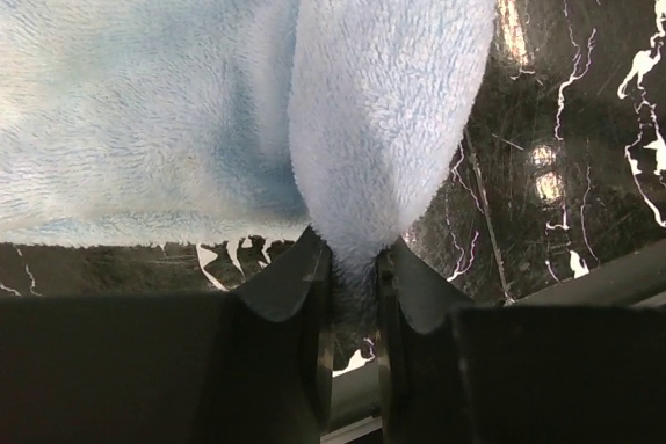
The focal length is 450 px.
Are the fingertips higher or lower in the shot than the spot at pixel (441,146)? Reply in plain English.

The fingertips are lower in the shot.

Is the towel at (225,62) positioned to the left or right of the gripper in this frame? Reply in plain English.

To line up with the towel at (225,62), the gripper must shift left.

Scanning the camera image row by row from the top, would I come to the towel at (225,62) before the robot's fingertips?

Yes.

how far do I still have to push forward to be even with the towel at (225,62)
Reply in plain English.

The along-axis distance from the fingertips to the towel at (225,62) works out to 22 millimeters.

